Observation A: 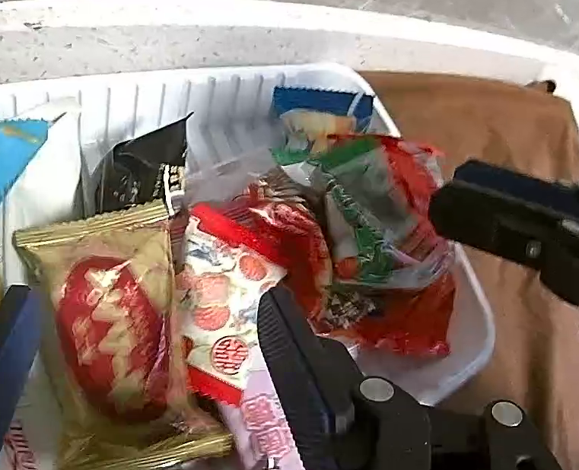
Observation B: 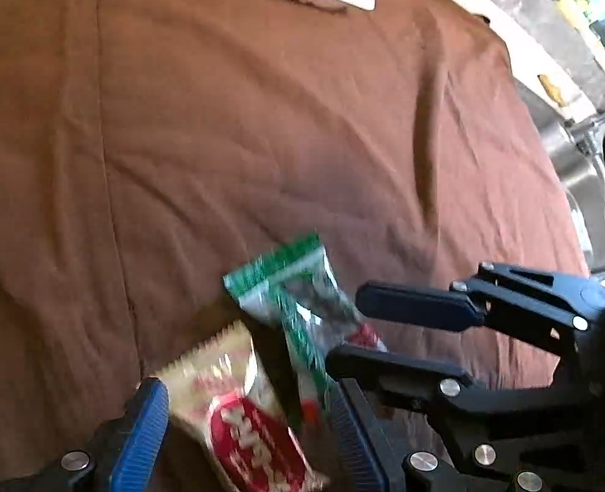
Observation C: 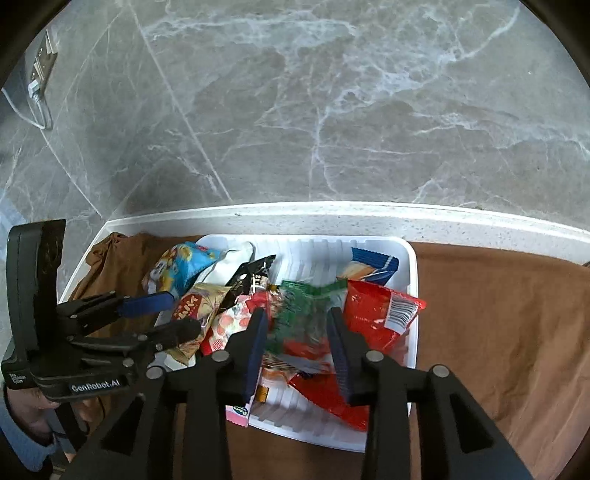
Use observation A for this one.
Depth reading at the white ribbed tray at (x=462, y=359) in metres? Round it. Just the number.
0.26

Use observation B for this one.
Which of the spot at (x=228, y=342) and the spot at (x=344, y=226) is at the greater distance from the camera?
spot at (x=344, y=226)

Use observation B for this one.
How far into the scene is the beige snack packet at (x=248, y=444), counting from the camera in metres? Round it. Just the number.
0.15

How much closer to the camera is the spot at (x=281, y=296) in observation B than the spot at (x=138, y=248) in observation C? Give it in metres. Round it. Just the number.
0.17

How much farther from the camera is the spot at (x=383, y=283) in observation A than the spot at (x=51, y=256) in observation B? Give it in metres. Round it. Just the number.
0.09

